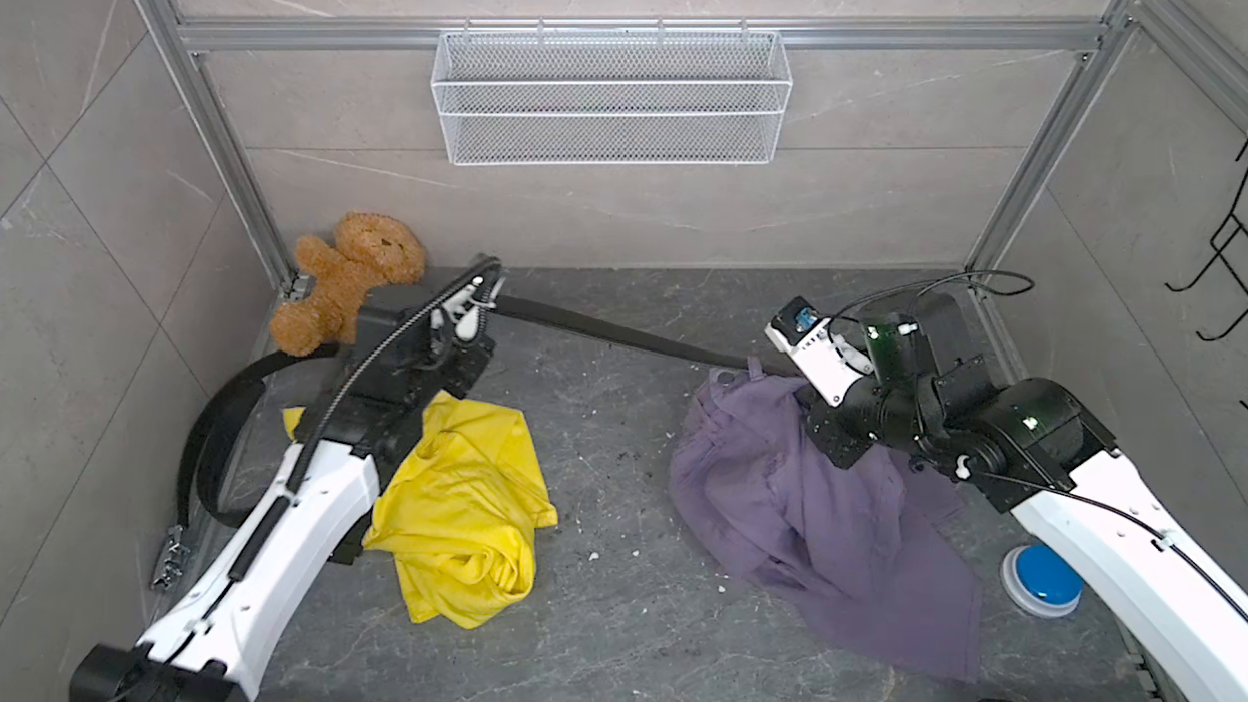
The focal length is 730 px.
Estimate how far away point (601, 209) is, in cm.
117.5
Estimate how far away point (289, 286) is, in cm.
124.2
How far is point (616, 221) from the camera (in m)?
1.190
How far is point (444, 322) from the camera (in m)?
0.715
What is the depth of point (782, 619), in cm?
86.8
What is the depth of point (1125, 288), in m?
0.961
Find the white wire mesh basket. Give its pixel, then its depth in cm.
(559, 84), 99.1 cm
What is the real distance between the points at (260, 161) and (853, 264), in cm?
97.0
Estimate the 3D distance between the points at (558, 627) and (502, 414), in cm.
30.8
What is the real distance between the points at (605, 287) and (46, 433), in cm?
76.7
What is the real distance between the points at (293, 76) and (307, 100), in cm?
3.5
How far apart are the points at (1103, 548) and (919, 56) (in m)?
0.748
